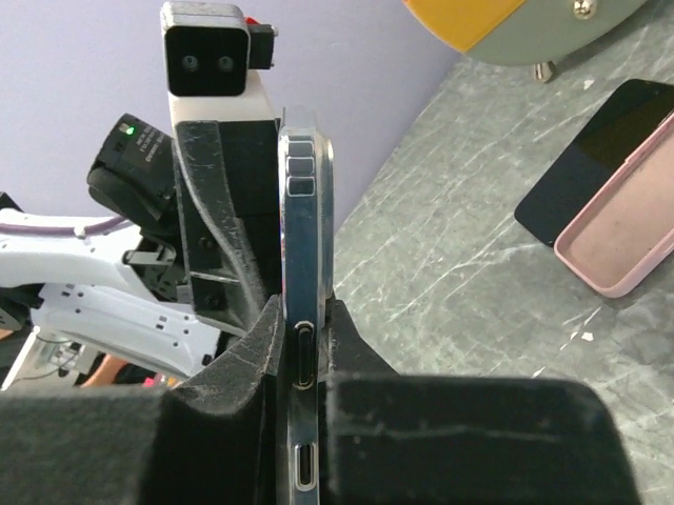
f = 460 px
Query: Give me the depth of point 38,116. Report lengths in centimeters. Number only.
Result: 68.7
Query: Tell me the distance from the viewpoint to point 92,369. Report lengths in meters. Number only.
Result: 1.031
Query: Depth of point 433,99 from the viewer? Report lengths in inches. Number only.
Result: 28.6
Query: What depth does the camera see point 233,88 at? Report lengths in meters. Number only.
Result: 0.244
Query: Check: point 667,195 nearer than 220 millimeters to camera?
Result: No
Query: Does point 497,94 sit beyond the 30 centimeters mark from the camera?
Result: Yes
